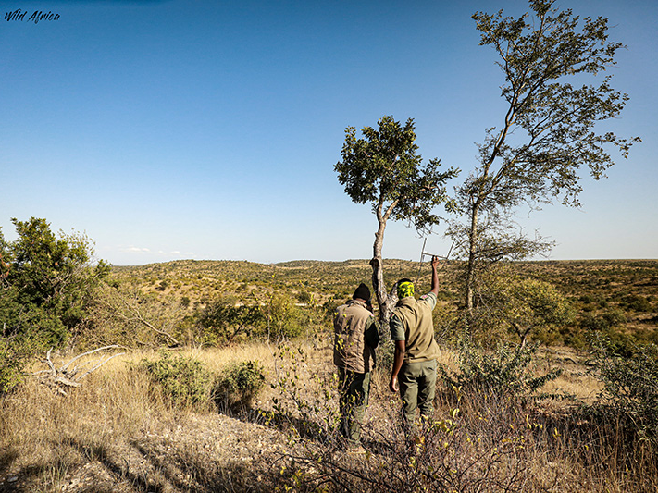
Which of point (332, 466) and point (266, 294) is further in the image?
point (266, 294)

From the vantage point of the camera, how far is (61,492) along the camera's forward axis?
2754mm

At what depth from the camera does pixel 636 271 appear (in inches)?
2074

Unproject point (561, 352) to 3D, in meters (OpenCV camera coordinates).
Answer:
(13.28, 6.13, 16.78)

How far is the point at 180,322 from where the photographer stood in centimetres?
1269

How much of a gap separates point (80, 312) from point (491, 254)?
14527 millimetres

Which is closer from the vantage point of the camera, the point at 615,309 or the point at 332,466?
the point at 332,466

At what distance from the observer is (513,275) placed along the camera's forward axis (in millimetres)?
8299

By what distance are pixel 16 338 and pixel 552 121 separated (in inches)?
579

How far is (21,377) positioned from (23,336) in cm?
335

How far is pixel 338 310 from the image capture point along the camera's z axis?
415cm

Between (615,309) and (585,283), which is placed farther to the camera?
(585,283)

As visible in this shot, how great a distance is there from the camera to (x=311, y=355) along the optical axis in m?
9.06

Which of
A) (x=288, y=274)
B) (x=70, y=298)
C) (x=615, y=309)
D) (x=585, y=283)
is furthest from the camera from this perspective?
(x=288, y=274)

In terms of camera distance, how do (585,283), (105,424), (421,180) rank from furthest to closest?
1. (585,283)
2. (421,180)
3. (105,424)

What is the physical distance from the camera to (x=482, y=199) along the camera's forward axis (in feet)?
27.7

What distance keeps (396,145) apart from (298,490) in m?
7.69

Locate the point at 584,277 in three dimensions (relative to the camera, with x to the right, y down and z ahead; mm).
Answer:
(42733, 5361, 49255)

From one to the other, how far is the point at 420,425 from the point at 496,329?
7.40 meters

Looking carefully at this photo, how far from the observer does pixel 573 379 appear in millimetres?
9954

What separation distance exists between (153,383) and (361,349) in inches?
157

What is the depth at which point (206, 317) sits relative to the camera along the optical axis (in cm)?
1250

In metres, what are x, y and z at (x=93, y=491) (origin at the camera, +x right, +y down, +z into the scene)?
(-2.37, 2.48, 2.81)
